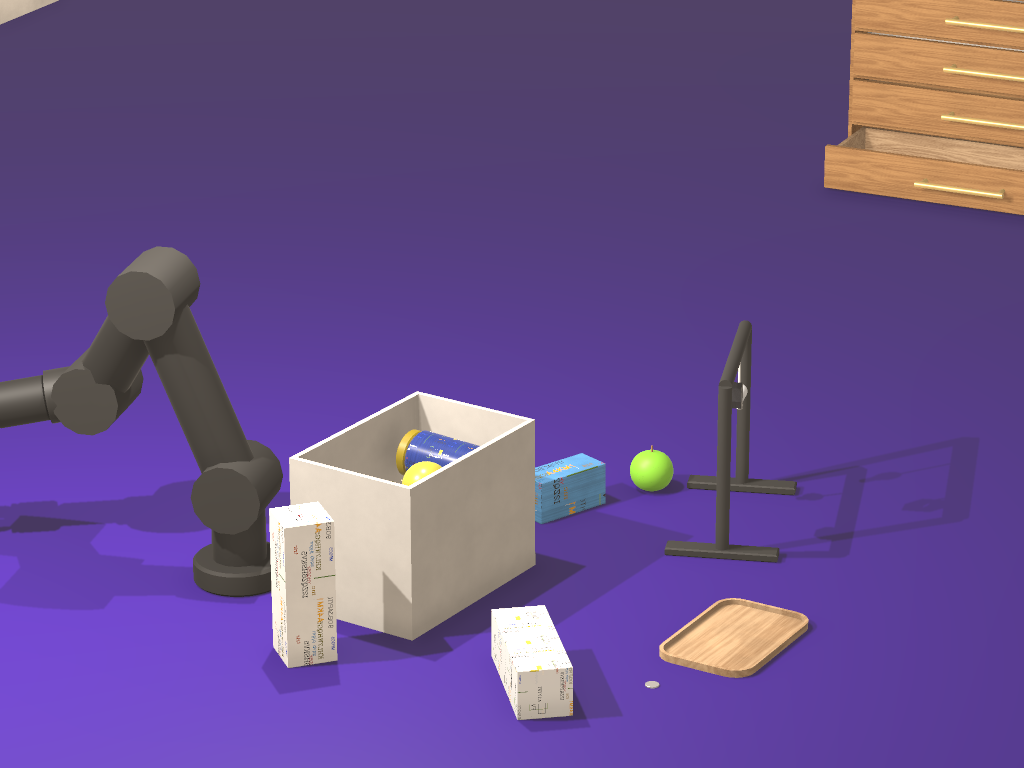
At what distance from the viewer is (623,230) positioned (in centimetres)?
623.7

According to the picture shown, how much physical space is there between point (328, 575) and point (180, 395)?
1.187ft

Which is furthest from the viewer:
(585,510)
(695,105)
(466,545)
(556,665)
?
(695,105)

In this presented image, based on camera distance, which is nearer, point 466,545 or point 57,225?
point 466,545

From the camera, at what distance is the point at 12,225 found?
20.590 feet

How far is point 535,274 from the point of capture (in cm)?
601.0

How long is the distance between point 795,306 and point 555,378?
537 millimetres

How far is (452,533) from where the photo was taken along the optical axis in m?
4.636

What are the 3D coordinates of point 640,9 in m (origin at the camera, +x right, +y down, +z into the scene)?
(0.289, -0.842, 7.714)

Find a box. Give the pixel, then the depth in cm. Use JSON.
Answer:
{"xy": [568, 487], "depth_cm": 498.5}

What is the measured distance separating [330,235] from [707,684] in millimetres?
1951

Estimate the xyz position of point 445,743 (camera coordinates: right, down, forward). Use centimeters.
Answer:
(-8.4, 45.2, 431.9)

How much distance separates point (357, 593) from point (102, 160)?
7.281 ft

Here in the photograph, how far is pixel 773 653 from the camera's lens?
4.548m

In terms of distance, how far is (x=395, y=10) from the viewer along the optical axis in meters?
7.713

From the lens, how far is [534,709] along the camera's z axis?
437.7 centimetres

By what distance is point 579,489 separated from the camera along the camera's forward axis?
500.1 centimetres

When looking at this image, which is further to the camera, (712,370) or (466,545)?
(712,370)
